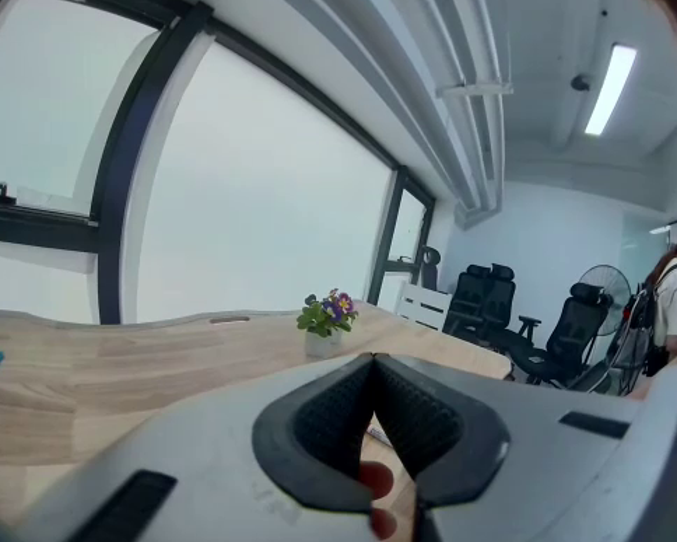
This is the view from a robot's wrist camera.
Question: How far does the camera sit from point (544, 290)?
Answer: about 2.07 m

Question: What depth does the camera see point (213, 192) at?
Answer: about 0.78 m

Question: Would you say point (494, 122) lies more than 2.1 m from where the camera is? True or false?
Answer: false

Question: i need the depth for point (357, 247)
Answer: about 1.54 m

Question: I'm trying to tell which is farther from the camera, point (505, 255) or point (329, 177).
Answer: point (505, 255)

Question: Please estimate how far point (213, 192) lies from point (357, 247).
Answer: about 1.02 m

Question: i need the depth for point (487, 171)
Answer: about 1.72 m

